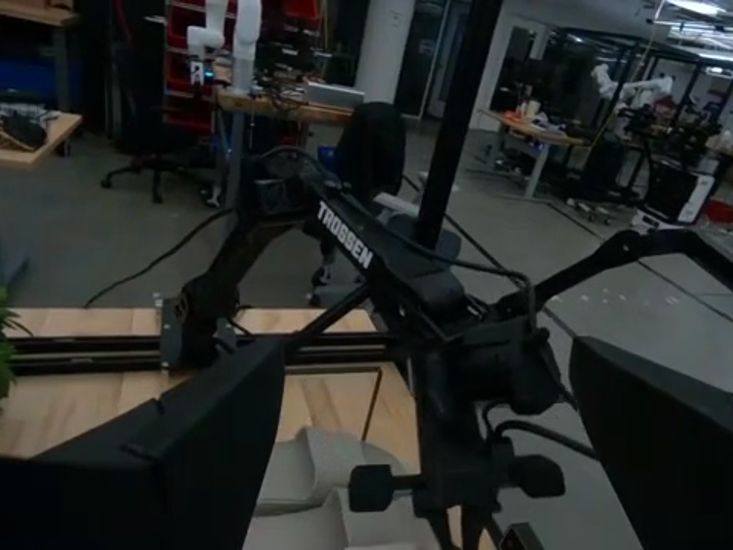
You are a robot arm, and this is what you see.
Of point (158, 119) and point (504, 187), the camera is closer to point (158, 119).
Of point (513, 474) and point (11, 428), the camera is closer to point (513, 474).
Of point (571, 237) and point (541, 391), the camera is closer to point (541, 391).
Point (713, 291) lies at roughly 4.2 m from the camera.
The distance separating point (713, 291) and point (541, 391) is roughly 4.8 m.
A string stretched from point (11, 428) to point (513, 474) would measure 0.6 m.
